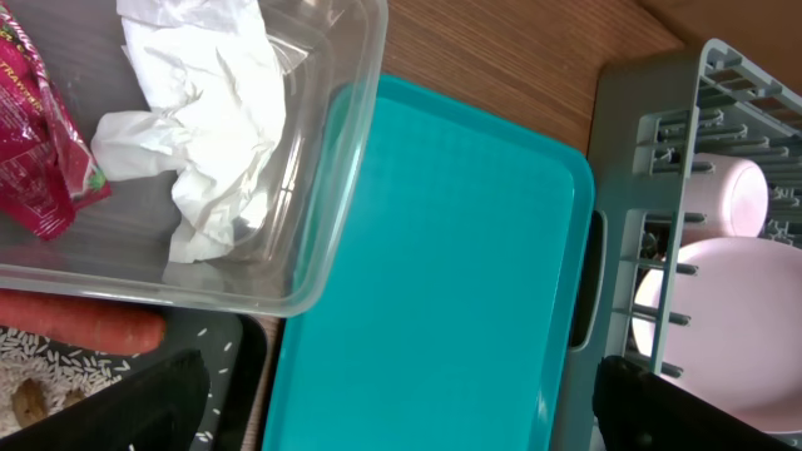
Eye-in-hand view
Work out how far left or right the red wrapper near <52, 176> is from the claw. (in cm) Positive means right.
-18.6
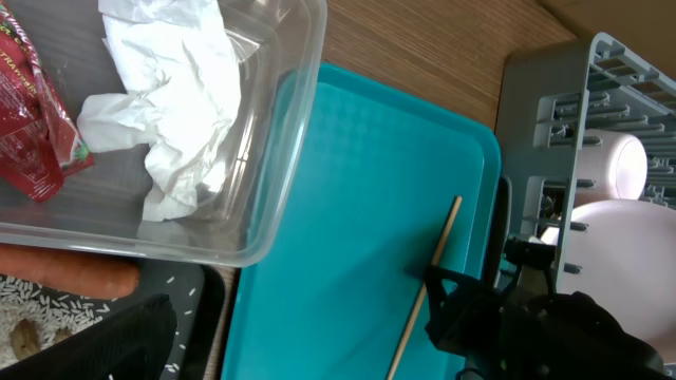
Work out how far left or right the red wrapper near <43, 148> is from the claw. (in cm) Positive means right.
-18.6
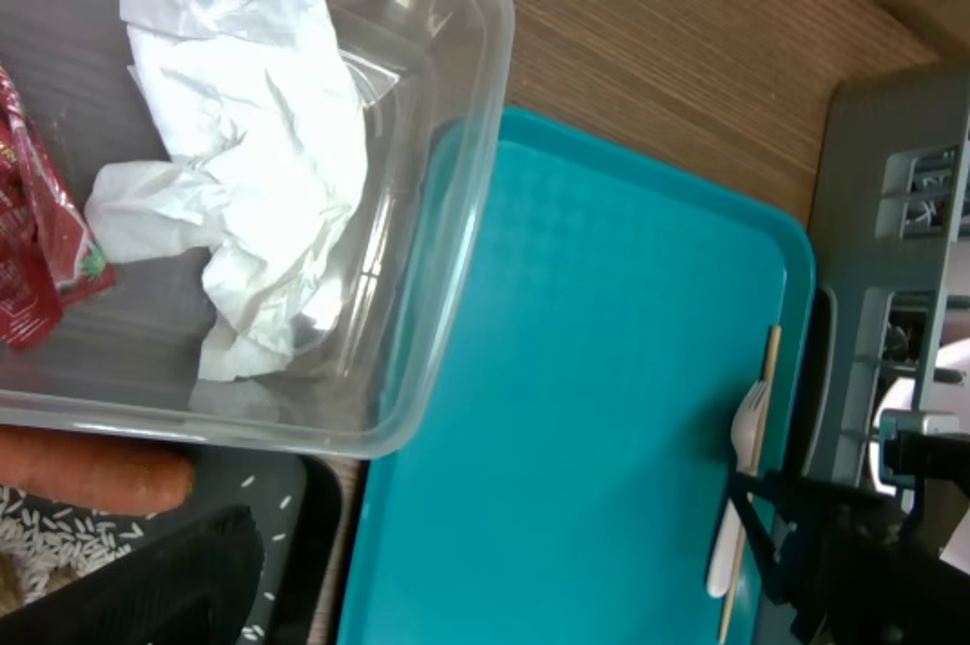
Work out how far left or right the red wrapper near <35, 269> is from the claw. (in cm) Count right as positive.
-18.6
